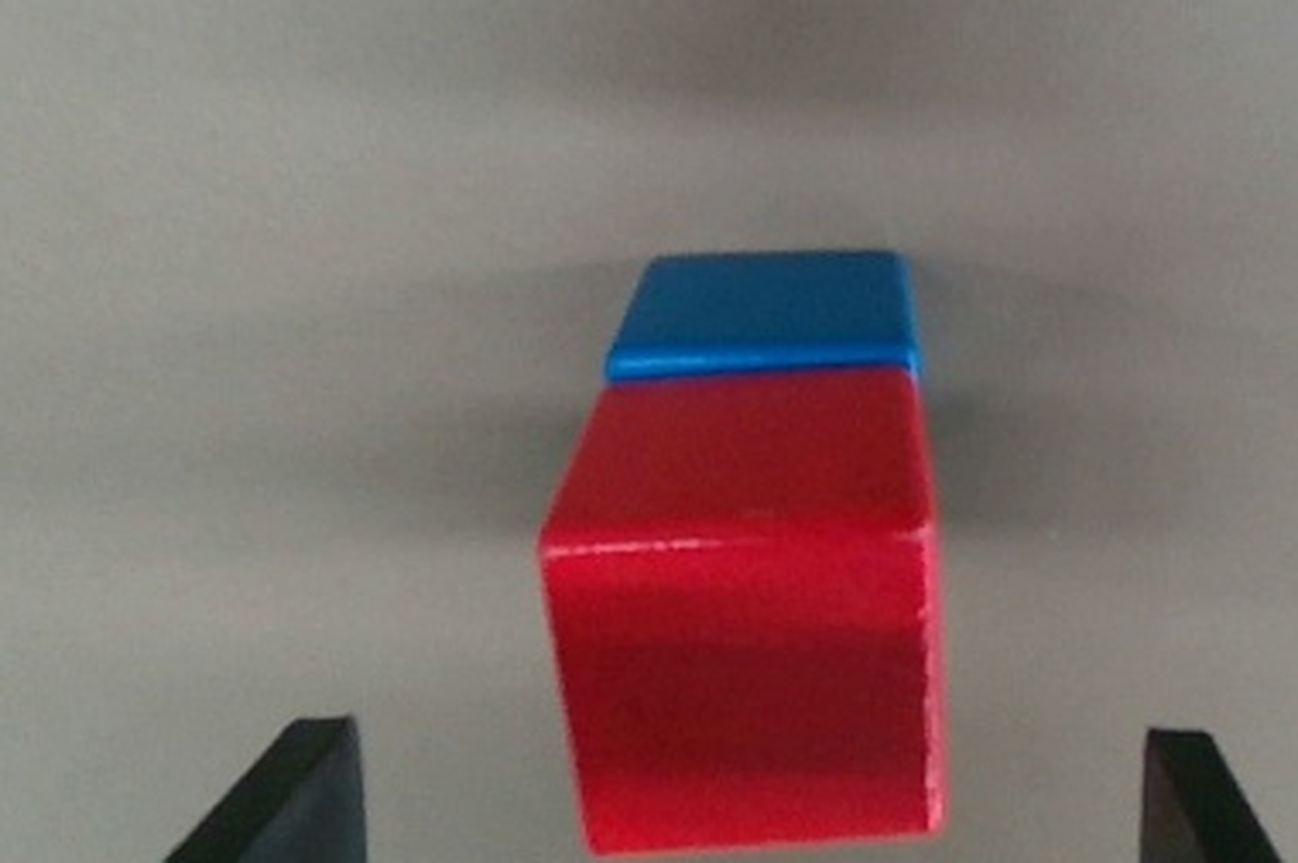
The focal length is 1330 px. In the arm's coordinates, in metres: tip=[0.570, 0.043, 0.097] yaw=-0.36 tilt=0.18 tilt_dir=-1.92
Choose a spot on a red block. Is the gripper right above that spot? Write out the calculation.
Red block: pixel (748, 607)
Spot straight below the gripper: (765, 733)
Gap right in the picture ≈ -0.002 m
Gap up in the picture ≈ 0.019 m
Picture right, in the arm's axes = (cos(yaw), sin(yaw)) = (cos(-0.36), sin(-0.36)) = (0.936, -0.352)
Picture up, in the arm's axes = (-sin(yaw), cos(yaw)) = (0.352, 0.936)
Move = gap right · picture right + gap up · picture up = -0.002 · (0.936, -0.352) + 0.019 · (0.352, 0.936) = (0.005, 0.018) m
New position = tip + move = (0.570, 0.043) + (0.005, 0.018) = (0.575, 0.061) m
Length of the move = √(0.005² + 0.018²) = 0.019 m
Lined up (within 0.02 m)? 0.019 < 0.02, so yes
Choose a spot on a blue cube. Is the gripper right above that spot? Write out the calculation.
Blue cube: pixel (762, 316)
Spot straight below the gripper: (765, 733)
Gap right in the picture ≈ -0.002 m
Gap up in the picture ≈ 0.034 m
Picture right, in the arm's axes = (cos(yaw), sin(yaw)) = (cos(-0.36), sin(-0.36)) = (0.936, -0.352)
Picture up, in the arm's axes = (-sin(yaw), cos(yaw)) = (0.352, 0.936)
Move = gap right · picture right + gap up · picture up = -0.002 · (0.936, -0.352) + 0.034 · (0.352, 0.936) = (0.010, 0.033) m
New position = tip + move = (0.570, 0.043) + (0.010, 0.033) = (0.580, 0.076) m
Length of the move = √(0.010² + 0.033²) = 0.034 m
Lined up (within 0.02 m)? 0.034 ≥ 0.02, so no
